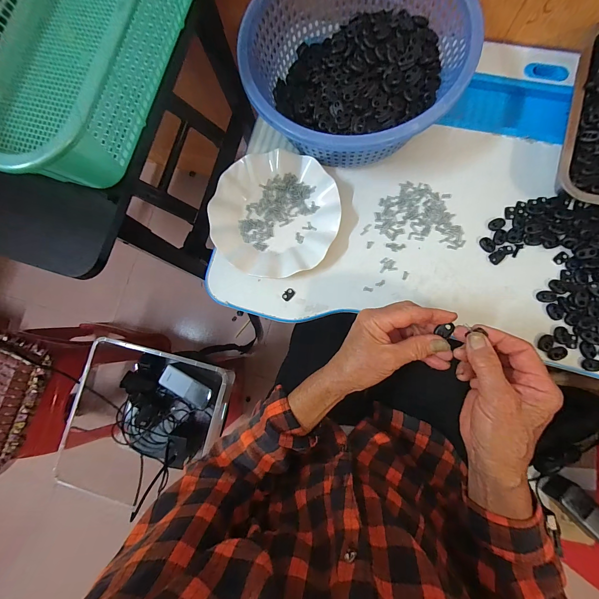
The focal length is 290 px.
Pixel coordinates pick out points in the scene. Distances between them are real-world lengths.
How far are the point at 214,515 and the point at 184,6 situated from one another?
1.894 feet

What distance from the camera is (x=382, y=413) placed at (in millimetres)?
455

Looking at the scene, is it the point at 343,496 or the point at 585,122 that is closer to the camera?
the point at 343,496

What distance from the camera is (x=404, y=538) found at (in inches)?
10.56

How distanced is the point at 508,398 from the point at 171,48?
0.524 m

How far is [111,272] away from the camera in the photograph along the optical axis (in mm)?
1143

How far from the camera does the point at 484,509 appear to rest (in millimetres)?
280

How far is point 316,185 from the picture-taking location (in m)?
0.411

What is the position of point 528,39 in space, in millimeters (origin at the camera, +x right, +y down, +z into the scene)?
(329, -374, 418)

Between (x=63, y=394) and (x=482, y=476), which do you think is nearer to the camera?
(x=482, y=476)

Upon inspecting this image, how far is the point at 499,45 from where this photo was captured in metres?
0.424

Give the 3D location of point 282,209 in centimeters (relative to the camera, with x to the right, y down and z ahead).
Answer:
(-2.5, -13.2, 42.5)

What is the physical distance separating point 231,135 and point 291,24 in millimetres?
236

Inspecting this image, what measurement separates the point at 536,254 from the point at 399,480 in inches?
13.48

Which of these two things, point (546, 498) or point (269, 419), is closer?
point (269, 419)

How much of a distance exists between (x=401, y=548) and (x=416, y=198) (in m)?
0.402

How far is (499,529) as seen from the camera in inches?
10.58

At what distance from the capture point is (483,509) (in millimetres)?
282

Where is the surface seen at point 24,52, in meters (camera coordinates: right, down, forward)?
(-0.370, -0.332, 0.390)

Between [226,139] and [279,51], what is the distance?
0.726 feet

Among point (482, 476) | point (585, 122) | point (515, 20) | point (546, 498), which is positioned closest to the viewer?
point (482, 476)

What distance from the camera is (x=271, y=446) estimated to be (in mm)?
340

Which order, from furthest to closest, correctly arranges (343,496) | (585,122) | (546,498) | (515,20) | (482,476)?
(546,498) > (515,20) > (585,122) > (343,496) > (482,476)
